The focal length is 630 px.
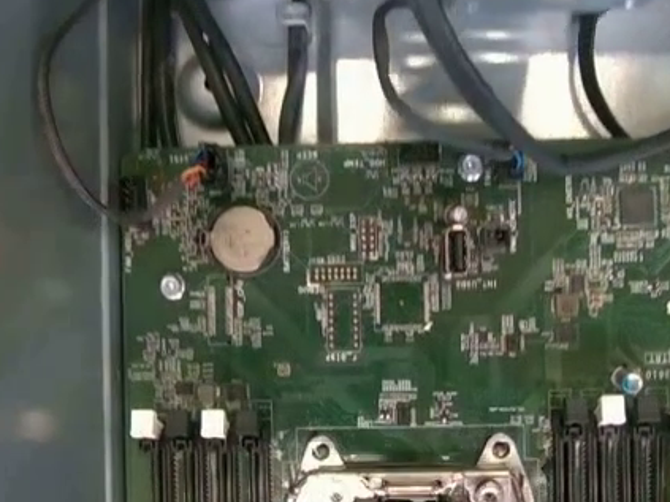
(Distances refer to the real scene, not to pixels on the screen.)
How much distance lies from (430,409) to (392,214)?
0.062m

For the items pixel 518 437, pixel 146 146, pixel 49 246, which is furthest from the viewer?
pixel 146 146

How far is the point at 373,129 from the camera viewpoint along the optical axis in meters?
0.213

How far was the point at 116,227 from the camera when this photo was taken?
0.202 metres

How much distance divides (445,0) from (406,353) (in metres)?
0.106

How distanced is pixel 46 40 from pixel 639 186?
0.568ft

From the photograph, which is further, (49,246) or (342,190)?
(342,190)

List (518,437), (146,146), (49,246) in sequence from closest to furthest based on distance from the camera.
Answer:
(49,246) < (518,437) < (146,146)

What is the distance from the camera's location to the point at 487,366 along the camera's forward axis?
191 mm

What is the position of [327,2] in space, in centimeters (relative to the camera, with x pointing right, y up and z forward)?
(-0.2, 8.4, 21.7)

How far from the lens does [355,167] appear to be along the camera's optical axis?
0.653 feet

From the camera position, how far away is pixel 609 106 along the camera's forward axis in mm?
205

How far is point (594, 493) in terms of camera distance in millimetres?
183

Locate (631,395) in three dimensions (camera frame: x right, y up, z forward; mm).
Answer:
(88, -43, 177)

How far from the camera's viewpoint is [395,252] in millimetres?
196

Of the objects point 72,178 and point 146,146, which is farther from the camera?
point 146,146

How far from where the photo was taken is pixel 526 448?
188 millimetres

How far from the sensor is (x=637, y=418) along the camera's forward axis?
17.0cm

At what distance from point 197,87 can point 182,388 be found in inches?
3.98

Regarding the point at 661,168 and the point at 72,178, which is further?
the point at 661,168

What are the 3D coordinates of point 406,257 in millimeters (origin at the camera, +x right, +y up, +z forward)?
(22, -2, 195)

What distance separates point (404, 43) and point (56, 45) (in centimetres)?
10.6
